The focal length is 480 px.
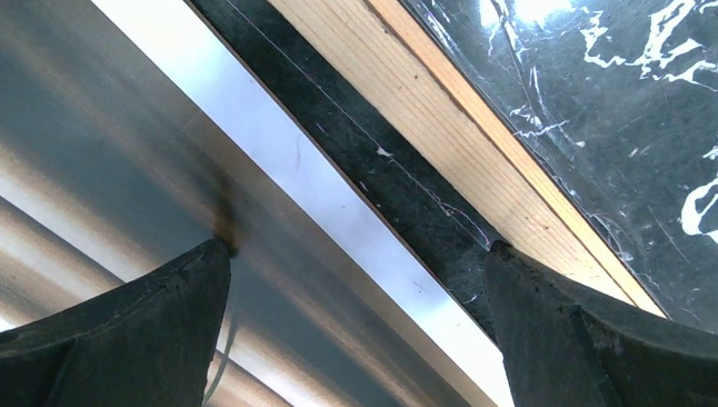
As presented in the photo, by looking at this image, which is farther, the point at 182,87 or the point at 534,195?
the point at 534,195

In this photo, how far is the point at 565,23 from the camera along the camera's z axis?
0.12 m

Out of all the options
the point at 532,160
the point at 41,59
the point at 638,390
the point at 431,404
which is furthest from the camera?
the point at 431,404

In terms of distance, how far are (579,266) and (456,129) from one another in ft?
0.24

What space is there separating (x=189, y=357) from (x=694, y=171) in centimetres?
15.7

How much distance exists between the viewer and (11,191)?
137 mm

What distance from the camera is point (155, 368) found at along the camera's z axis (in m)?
0.10

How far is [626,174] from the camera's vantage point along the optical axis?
0.15 metres

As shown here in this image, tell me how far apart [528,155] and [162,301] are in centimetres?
10.7

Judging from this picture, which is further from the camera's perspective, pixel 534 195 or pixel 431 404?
pixel 431 404

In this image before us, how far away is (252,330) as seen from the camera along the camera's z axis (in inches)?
6.80

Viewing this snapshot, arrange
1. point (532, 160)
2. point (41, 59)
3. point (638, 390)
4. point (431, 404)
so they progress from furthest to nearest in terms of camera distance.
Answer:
point (431, 404) > point (532, 160) > point (41, 59) > point (638, 390)

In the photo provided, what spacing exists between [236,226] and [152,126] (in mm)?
38

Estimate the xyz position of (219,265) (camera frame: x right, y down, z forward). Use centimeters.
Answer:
(-4.0, 1.8, 13.9)

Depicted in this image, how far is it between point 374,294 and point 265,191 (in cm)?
5.3

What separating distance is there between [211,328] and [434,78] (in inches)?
3.59

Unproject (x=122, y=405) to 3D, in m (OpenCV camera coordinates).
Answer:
(-0.041, 0.035, 0.084)

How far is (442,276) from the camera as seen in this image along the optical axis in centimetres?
16.7

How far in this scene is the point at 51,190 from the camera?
0.14 m

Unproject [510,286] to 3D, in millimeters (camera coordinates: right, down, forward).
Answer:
(39, 21, 124)

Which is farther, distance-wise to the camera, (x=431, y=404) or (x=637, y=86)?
(x=431, y=404)

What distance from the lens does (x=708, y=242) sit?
6.51 inches

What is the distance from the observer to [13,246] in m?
0.15
